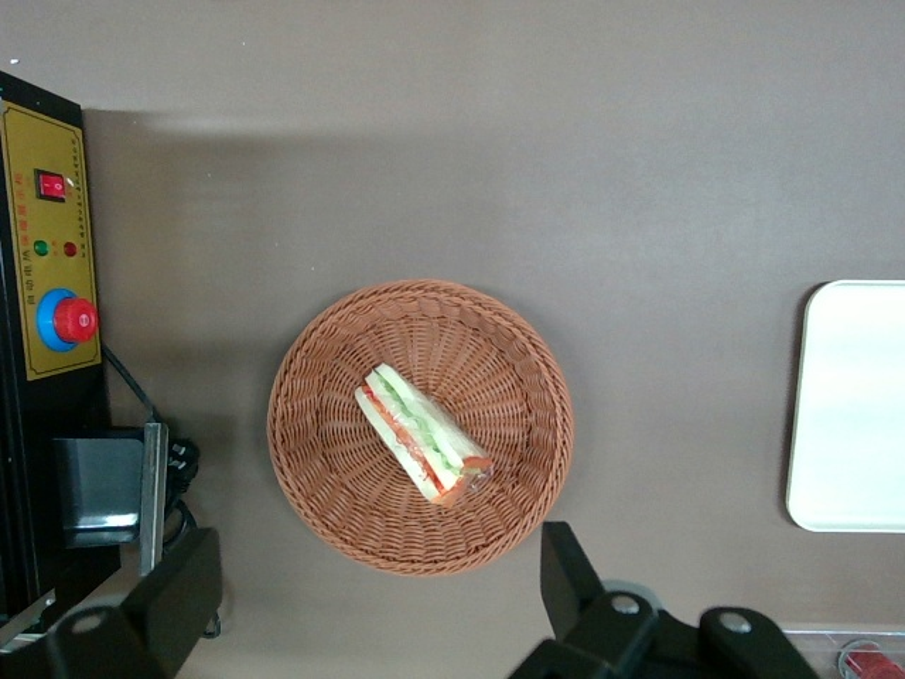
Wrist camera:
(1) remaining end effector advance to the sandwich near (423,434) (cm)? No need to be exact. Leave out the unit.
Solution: 31
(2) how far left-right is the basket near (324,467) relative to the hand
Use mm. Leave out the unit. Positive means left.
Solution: 122
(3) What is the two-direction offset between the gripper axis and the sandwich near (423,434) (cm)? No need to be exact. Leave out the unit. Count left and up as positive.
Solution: 2, -8
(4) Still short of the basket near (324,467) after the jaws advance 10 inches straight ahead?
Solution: yes
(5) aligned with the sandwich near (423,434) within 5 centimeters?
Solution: no
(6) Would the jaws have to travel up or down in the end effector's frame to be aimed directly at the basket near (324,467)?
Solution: down
